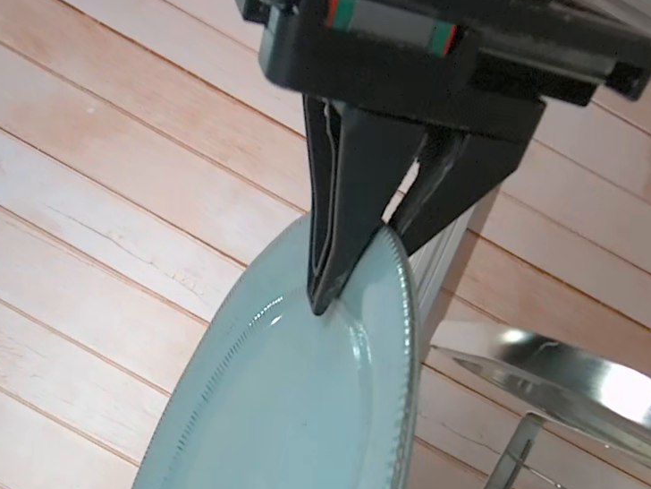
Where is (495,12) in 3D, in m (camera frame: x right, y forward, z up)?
(0.037, 0.150, 0.046)

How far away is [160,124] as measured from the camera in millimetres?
629

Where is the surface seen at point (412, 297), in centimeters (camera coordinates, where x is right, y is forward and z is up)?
(2.2, 16.0, -1.4)

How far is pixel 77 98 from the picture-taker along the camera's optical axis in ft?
2.043

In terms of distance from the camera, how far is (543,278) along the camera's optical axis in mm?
649

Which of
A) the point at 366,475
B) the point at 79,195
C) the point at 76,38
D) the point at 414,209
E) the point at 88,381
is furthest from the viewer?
the point at 76,38

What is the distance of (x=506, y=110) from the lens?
0.161 meters

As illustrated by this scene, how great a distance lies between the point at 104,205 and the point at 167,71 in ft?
0.483

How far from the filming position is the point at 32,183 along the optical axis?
59.2 cm

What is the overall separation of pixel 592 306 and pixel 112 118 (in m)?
0.524

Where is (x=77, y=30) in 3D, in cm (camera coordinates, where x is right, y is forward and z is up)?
(-25.7, 64.2, 19.7)

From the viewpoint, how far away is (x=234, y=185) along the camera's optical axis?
2.044 feet

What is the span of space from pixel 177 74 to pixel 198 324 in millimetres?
244

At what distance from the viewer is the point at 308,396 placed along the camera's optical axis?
0.202 metres

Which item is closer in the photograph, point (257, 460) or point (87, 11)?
point (257, 460)

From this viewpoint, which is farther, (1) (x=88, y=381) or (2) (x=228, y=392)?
(1) (x=88, y=381)

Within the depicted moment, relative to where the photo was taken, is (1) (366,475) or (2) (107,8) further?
(2) (107,8)

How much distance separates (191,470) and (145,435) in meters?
0.306

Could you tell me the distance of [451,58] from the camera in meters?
0.151

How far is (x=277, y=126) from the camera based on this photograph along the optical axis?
64.7 centimetres

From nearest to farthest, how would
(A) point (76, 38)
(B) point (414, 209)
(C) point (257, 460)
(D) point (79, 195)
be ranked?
1. (B) point (414, 209)
2. (C) point (257, 460)
3. (D) point (79, 195)
4. (A) point (76, 38)

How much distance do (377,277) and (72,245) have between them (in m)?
0.482

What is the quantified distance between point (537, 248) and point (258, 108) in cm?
32.0
